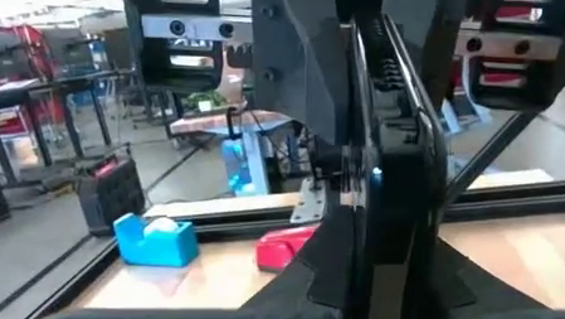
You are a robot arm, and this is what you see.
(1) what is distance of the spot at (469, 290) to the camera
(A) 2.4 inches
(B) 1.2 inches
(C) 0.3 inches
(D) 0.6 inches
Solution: A
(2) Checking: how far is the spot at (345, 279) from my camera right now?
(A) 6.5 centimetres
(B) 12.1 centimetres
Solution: A
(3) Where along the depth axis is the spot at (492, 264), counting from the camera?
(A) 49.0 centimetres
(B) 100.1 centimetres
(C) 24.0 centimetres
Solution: A
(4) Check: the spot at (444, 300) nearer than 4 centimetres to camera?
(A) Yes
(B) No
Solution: B
